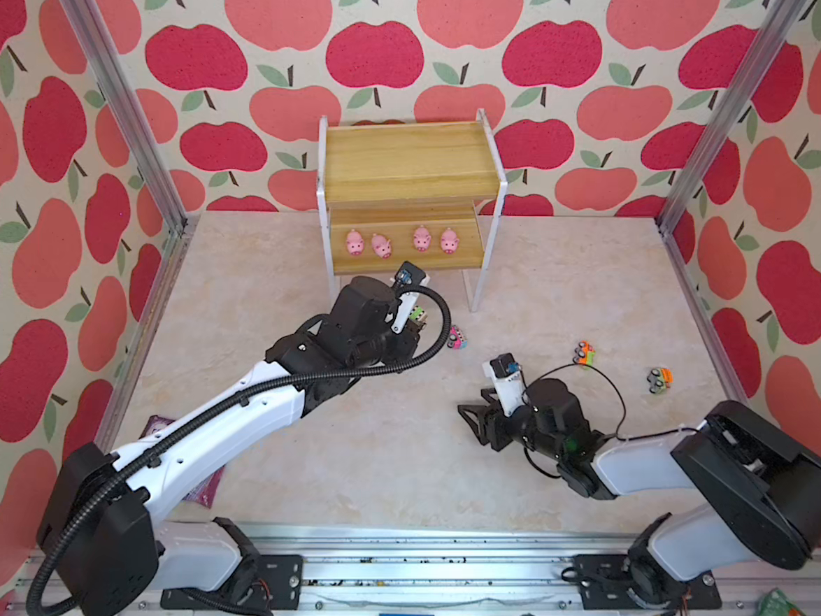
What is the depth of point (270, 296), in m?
1.098
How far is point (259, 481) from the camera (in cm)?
85.2
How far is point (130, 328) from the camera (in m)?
1.065
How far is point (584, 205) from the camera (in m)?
1.258
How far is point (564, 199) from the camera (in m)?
1.236
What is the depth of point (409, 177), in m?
0.834
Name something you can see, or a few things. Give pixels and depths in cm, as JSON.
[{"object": "pink toy pig", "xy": [354, 243], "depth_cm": 94.3}, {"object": "pink toy pig", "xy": [382, 247], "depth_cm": 93.6}, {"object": "pink toy pig front", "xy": [449, 240], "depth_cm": 95.0}, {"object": "wooden two-tier shelf white frame", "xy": [396, 197], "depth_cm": 80.2}]
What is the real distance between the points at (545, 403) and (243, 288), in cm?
68.5
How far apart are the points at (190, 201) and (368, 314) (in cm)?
81.6
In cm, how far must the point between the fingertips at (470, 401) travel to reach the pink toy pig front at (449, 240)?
29.4
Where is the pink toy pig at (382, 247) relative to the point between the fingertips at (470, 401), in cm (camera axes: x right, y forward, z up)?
-15.8, 2.9, 27.5
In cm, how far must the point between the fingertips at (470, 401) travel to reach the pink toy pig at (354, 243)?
35.2
